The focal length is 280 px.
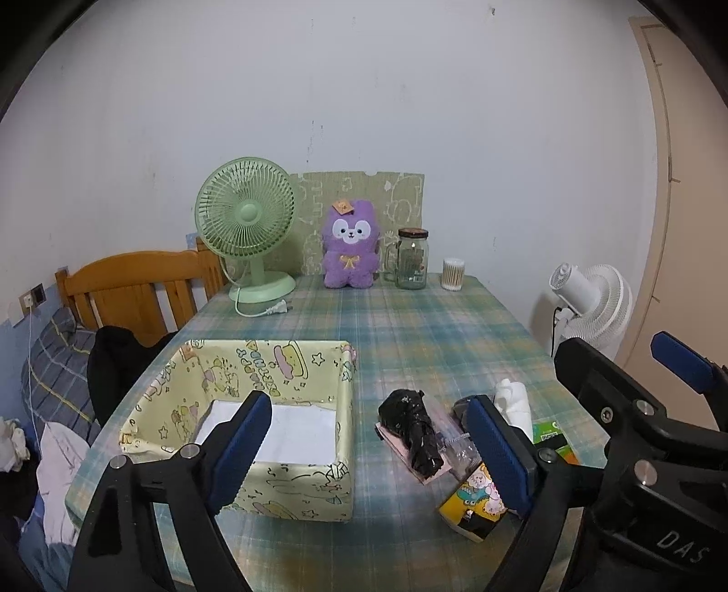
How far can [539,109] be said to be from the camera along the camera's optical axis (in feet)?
1.801

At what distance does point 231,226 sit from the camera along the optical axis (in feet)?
1.601

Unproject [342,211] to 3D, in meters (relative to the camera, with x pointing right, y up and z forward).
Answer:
(-0.060, 0.265, 0.657)

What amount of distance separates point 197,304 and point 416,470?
2.725ft

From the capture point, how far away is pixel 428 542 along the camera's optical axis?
0.597 feet

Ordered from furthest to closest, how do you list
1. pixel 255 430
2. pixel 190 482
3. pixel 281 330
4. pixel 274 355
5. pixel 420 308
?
pixel 420 308 → pixel 281 330 → pixel 274 355 → pixel 255 430 → pixel 190 482

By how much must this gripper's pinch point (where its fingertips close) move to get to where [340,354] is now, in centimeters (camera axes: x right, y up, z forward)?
(-2.7, -0.2, 15.9)

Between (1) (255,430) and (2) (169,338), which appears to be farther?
(2) (169,338)

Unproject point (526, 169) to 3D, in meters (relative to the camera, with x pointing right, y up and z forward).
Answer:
(0.474, 0.444, 0.646)

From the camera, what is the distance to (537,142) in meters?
0.603

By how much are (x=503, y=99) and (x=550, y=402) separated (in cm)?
79.0

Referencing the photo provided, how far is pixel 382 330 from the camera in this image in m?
0.505

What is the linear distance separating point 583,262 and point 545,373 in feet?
2.318

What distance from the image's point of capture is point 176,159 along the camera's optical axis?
57.6cm

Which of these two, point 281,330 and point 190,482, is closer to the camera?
point 190,482

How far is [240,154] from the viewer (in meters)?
0.602

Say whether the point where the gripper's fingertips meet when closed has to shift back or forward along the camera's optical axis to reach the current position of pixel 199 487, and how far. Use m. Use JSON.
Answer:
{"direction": "back", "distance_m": 0.077}

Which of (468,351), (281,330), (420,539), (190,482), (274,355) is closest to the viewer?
(190,482)

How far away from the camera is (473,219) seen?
0.721m

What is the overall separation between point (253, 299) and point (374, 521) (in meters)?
0.543

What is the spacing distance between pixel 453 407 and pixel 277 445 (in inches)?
8.02

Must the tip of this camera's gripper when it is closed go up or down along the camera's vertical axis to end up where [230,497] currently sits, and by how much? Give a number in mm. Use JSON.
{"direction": "down", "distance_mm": 17}

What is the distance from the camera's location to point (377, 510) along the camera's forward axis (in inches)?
8.46

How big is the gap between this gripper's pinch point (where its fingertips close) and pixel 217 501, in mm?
87

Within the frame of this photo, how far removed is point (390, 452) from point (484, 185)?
72.2 cm

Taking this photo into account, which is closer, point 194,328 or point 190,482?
point 190,482

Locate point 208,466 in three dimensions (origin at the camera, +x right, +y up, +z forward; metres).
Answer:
(-0.044, -0.041, 0.061)
